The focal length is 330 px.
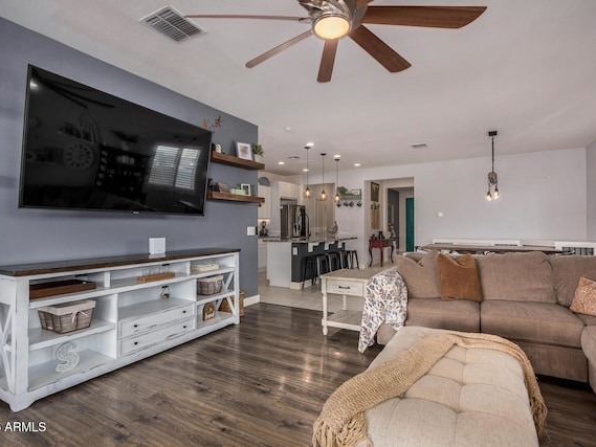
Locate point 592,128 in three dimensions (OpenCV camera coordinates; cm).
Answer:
(457, -148, 505)

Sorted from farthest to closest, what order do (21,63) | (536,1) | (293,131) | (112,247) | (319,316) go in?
1. (293,131)
2. (319,316)
3. (112,247)
4. (21,63)
5. (536,1)

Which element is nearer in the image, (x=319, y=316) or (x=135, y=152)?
(x=135, y=152)

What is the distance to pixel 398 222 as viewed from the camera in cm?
1274

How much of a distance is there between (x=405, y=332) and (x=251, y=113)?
343 centimetres

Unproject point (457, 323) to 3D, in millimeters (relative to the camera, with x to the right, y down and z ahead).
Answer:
(1326, 836, 2741)

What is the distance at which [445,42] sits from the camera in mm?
2712

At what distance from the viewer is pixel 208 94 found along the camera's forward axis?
387 cm

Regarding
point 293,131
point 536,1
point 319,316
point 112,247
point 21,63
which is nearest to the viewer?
point 536,1

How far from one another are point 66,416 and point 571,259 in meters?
4.11

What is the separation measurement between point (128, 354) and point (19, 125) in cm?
201

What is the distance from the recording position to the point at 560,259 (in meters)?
3.00

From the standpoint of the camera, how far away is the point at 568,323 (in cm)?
238

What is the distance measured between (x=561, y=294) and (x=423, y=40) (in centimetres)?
247

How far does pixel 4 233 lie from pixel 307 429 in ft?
8.50

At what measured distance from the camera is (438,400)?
1.40 meters

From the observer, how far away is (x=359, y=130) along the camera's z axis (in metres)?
5.26

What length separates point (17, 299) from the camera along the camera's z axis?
2229mm

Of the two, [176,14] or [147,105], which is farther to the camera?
[147,105]

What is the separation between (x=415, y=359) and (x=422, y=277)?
157cm

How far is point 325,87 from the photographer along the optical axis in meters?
3.64

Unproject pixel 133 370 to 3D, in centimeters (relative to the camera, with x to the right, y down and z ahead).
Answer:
(-136, 121, 280)

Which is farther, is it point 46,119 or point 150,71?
point 150,71
